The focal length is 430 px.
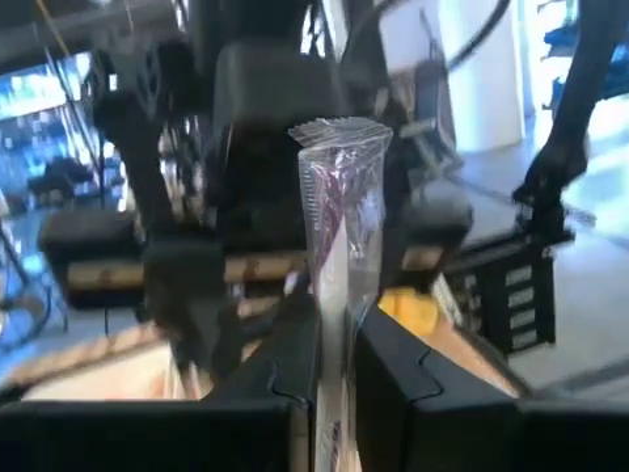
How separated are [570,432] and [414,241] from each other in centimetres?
16.4

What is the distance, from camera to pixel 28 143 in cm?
385.4

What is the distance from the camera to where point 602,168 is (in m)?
3.409

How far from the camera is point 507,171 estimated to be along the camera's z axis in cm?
374.0

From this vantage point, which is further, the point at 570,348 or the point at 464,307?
the point at 570,348

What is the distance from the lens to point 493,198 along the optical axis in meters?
3.305

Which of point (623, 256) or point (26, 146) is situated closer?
point (623, 256)

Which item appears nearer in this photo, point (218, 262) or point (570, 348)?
point (218, 262)

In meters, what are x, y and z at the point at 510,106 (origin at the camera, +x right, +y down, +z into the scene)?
(1.848, -1.220, 4.083)

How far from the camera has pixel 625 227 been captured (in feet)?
8.132

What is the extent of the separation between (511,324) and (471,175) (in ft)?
11.148

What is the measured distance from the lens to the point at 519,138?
4.166 m

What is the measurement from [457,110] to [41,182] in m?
4.045

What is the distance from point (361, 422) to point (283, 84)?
11.4cm

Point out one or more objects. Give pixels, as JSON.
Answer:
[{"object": "wrapped toothbrush", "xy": [336, 209]}]

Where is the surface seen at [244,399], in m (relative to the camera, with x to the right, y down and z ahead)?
(-0.010, 0.022, 0.057)

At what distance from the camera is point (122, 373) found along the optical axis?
0.544m

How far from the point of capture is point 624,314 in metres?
1.817
